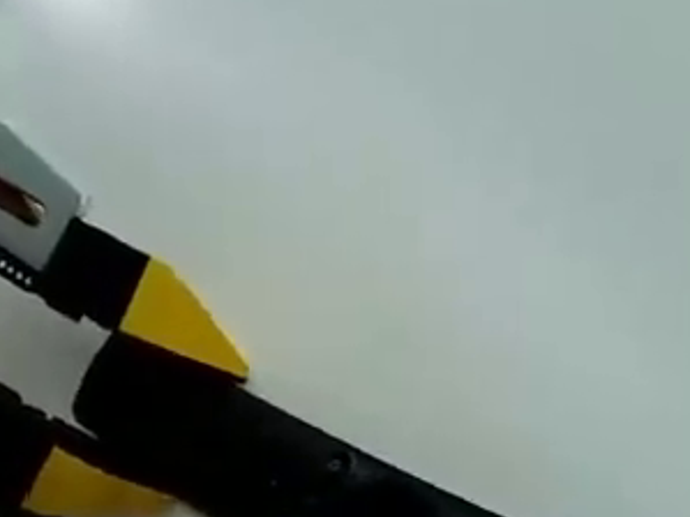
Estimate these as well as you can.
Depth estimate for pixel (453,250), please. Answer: 16.0 cm
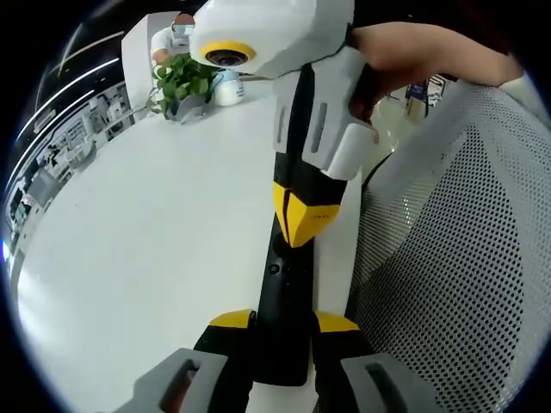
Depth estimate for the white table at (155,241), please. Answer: 15.7 cm
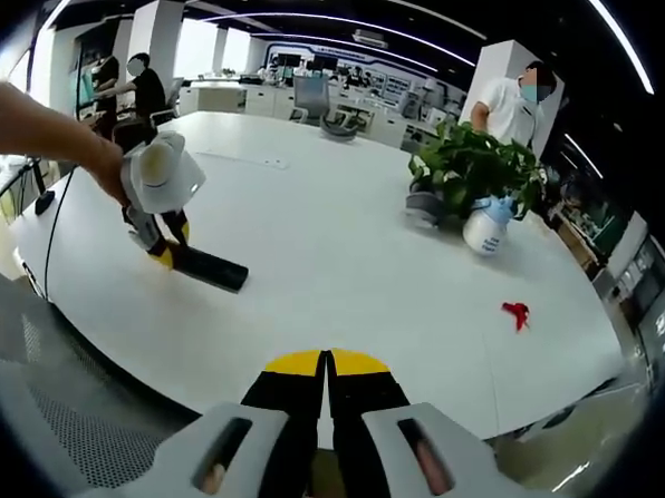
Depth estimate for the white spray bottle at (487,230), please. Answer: 45.8 cm
